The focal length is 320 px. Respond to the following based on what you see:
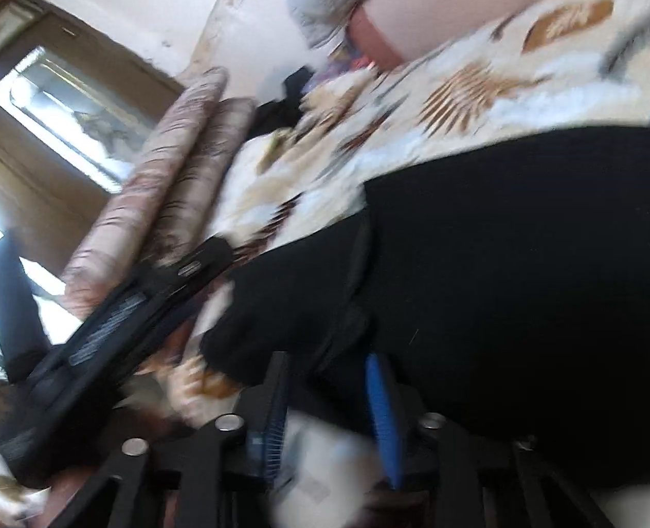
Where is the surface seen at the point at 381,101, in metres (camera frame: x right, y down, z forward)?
(0.089, -0.256, 0.446)

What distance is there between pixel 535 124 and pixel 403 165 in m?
0.127

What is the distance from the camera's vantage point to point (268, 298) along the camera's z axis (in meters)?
0.253

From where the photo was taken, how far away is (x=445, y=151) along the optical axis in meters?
0.229

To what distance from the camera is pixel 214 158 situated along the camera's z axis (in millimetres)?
668

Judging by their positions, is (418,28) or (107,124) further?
(107,124)

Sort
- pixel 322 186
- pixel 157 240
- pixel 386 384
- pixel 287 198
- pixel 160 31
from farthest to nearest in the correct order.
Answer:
pixel 160 31
pixel 157 240
pixel 287 198
pixel 322 186
pixel 386 384

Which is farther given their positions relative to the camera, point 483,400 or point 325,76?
point 325,76

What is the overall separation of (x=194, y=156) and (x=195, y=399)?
54.4 cm

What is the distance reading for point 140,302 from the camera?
107 millimetres

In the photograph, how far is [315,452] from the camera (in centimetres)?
15.5

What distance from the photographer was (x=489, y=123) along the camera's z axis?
0.203m

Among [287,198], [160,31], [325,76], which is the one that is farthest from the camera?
[160,31]

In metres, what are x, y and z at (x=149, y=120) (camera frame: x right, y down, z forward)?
(-0.759, -0.635, 1.128)

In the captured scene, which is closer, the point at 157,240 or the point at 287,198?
the point at 287,198

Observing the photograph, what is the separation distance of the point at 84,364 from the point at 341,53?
2.525 feet

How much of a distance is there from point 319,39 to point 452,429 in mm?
791

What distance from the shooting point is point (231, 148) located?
707 millimetres

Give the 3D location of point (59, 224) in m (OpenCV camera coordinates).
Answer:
(-0.973, -0.160, 0.860)

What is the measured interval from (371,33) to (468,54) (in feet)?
1.110

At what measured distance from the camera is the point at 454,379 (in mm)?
106

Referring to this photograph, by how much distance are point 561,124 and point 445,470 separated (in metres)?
0.203

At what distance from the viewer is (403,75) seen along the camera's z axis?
0.459m
